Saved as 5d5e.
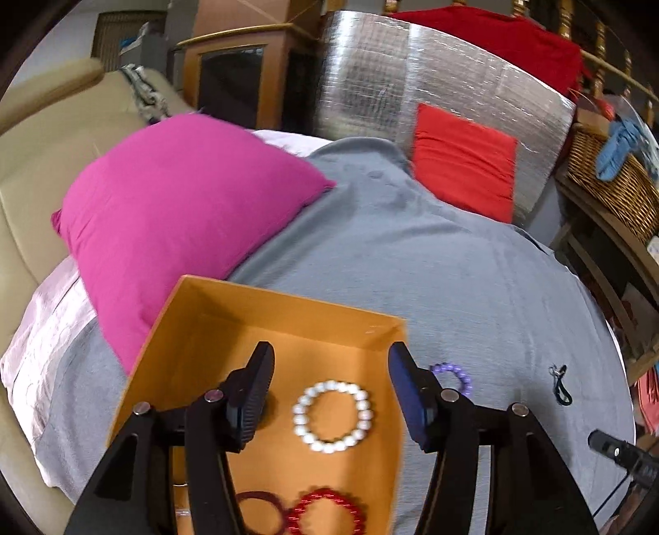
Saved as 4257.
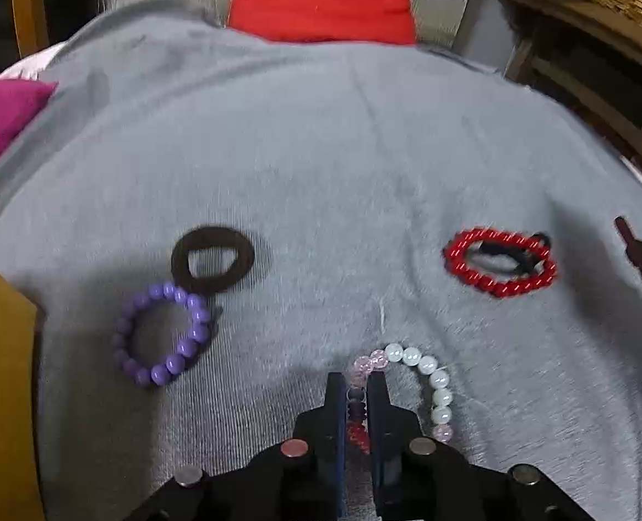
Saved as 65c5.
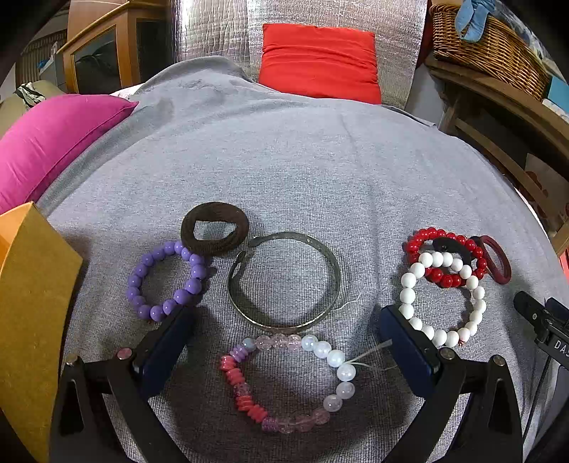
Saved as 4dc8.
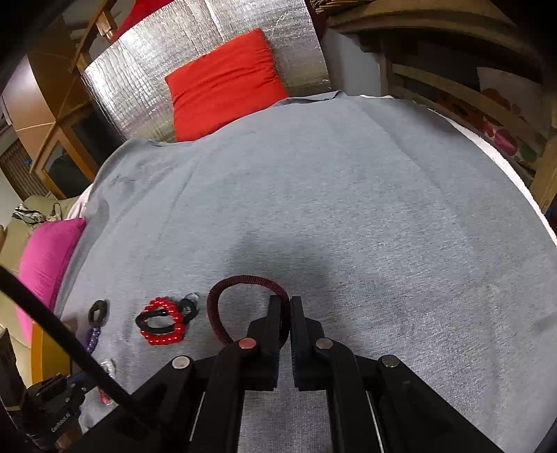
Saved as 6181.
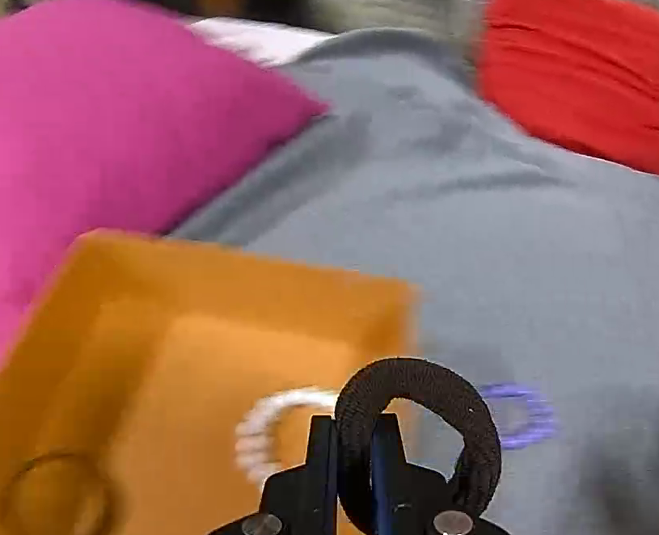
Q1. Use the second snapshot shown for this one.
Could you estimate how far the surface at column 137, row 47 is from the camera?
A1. 341 mm

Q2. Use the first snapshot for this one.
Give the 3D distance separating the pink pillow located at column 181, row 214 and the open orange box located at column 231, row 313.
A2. 119 mm

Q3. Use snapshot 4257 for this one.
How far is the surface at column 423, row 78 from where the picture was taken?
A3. 391 mm

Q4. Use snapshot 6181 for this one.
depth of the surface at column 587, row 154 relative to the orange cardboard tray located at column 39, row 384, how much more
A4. 507 mm

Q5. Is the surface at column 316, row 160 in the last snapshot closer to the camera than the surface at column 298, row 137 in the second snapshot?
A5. no

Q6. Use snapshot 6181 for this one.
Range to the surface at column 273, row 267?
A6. 269 mm

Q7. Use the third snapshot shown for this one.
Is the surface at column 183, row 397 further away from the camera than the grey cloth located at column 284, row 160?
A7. no

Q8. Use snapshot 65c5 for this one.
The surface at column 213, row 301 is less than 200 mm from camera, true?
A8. yes

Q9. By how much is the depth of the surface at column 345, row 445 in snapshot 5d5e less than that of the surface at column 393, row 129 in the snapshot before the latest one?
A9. 74 mm

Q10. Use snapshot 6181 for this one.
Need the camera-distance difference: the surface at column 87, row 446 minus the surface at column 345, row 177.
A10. -260 mm

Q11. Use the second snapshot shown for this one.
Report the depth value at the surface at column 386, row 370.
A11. 138 mm

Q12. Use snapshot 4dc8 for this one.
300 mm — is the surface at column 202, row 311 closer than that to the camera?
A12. yes

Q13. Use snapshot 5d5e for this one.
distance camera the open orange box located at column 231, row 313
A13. 231 mm

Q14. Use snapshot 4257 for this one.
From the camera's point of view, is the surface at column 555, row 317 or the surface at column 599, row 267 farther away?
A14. the surface at column 599, row 267

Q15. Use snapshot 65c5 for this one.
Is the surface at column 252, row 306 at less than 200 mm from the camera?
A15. yes

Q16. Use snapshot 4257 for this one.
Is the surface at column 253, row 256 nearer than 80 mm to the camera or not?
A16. no

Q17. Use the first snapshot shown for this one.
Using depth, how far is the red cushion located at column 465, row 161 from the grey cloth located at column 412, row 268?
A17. 586 mm

